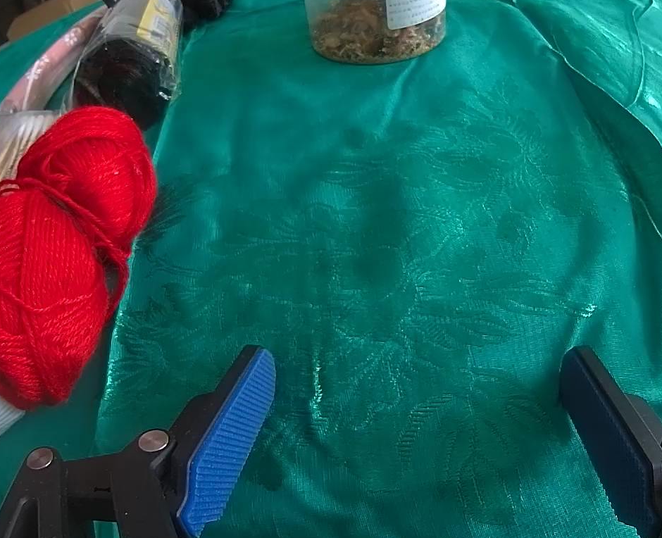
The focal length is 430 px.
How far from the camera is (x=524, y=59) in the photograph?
196 mm

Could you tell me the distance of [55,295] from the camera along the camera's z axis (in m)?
0.11

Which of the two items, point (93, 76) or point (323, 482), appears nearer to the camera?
point (323, 482)

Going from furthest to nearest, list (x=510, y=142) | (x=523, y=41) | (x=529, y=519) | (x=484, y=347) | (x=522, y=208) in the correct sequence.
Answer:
(x=523, y=41) → (x=510, y=142) → (x=522, y=208) → (x=484, y=347) → (x=529, y=519)

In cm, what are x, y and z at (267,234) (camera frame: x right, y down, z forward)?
(-2.3, -1.2, 15.5)

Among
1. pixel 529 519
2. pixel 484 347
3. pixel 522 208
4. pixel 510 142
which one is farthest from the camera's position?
pixel 510 142

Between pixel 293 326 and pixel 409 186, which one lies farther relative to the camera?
pixel 409 186

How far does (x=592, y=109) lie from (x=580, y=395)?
0.14 meters

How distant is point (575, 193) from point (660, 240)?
3.7 cm

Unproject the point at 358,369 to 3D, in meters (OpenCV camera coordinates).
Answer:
(0.007, 0.028, 0.120)

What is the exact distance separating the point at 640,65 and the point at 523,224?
15.7cm

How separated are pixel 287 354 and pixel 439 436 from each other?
0.05 metres

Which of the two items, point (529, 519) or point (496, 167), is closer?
point (529, 519)

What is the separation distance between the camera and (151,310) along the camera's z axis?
14.5cm

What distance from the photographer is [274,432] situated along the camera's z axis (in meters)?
0.11

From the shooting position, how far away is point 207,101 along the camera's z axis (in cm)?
21.7

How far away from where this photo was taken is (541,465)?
0.308 feet

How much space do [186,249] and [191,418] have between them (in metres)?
0.08

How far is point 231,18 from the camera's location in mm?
284

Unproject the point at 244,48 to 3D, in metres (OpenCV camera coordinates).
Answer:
(-0.060, -0.137, 0.248)

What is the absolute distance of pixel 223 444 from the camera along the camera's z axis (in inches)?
3.41

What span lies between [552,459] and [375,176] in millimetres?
116

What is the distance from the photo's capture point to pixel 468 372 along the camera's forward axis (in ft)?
0.37
